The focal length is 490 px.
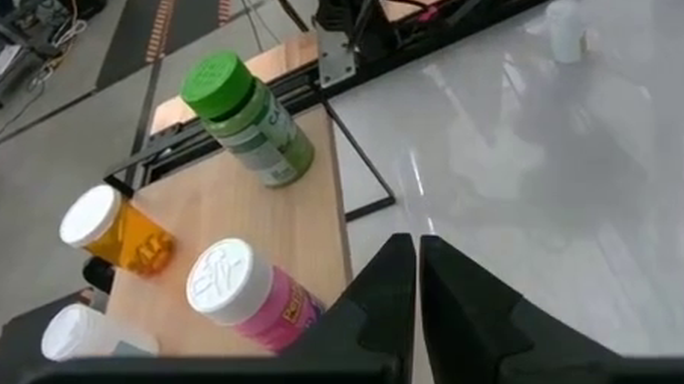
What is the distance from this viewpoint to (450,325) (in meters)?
0.077

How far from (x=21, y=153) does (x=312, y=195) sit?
3.394 m

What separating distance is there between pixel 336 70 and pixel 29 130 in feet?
10.813

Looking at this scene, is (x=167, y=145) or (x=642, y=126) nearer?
(x=642, y=126)

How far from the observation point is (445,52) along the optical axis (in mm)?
582

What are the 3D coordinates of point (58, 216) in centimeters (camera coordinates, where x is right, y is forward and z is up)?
(-139.1, 249.3, -12.0)

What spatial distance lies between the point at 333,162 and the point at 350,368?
326mm

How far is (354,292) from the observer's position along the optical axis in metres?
0.076

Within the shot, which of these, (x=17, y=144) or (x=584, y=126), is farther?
(x=17, y=144)

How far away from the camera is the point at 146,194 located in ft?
1.451

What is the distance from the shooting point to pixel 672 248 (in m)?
0.352

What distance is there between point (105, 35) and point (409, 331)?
4035 mm

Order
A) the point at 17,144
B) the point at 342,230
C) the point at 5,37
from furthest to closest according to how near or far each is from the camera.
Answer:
the point at 5,37
the point at 17,144
the point at 342,230

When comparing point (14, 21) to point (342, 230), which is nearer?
point (342, 230)

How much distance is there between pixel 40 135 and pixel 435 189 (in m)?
3.311

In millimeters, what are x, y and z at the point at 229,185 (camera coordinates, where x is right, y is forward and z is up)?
(-88, 393, 6)

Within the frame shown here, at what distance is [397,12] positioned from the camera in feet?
2.147

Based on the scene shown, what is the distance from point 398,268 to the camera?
8.6 centimetres

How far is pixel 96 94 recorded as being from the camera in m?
3.077

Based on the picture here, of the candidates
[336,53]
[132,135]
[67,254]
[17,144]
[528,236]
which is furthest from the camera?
[17,144]

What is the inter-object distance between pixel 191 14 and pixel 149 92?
2.143ft

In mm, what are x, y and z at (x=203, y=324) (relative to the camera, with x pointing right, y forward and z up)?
(-89, 327, -85)

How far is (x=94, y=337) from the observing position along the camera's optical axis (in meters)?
0.290
